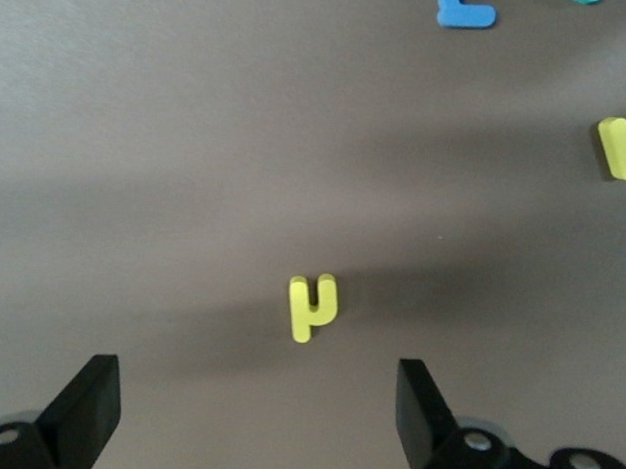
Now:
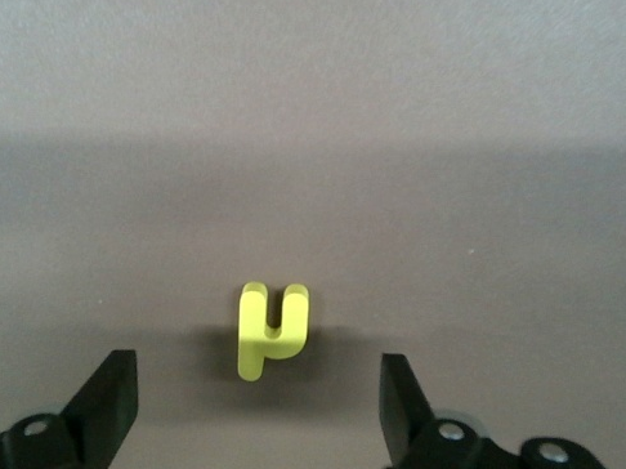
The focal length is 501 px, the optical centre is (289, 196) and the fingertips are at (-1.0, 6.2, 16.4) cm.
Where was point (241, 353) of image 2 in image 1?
[293, 324]
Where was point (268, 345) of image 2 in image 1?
[311, 316]
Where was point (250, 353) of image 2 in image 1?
[299, 323]
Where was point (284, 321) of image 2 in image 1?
[320, 299]
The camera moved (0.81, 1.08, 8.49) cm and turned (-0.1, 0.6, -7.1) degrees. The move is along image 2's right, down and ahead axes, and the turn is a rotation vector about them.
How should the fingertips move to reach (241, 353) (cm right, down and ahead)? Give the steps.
In image 1: (293, 324)
Lens distortion: small
Corrected for the turn = (293, 324) rotated by (0.1, -0.6, 7.1) degrees = (272, 322)
Disparity in x = 272 - 241 = 31 px
Pixels from centre = 272 - 289 = -17 px
Depth = (focal length · move right - pixels from centre · move ahead) / disparity = (501 · 0.81 - (-17) · 8.49) / 31 = (405.81 - (-144.33)) / 31 = 550.14 / 31 = 17.7 cm
Right of the camera = (x - centre x) · depth / focal length = (241 - 289) · 17.7 / 501 = -1.7 cm
Down from the camera = (y - centre y) · depth / focal length = (353 - 196) · 17.7 / 501 = 5.5 cm
Offset = (right, down, depth) - fingertips = (-1.7, 5.5, 17.7) - (-1.0, 6.2, 16.4) = (-0.7, -0.7, 1.3) cm
Between the fingers? maybe
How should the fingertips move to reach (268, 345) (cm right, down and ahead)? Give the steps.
In image 1: (311, 316)
Lens distortion: small
Corrected for the turn = (311, 316) rotated by (0.1, -0.6, 7.1) degrees = (291, 317)
Disparity in y = 317 - 345 = -28 px
Pixels from centre = 317 - 196 = 121 px
Depth = (focal length · move down - pixels from centre · move ahead) / disparity = (501 · 1.08 - 121 · 8.49) / (-28) = (541.08 - 1027.29) / (-28) = -486.21 / (-28) = 17.4 cm
Right of the camera = (x - centre x) · depth / focal length = (268 - 289) · 17.4 / 501 = -0.7 cm
Down from the camera = (y - centre y) · depth / focal length = (345 - 196) · 17.4 / 501 = 5.2 cm
Offset = (right, down, depth) - fingertips = (-0.7, 5.2, 17.4) - (-1.0, 6.2, 16.4) = (0.3, -1.0, 1.0) cm
Between the fingers? maybe
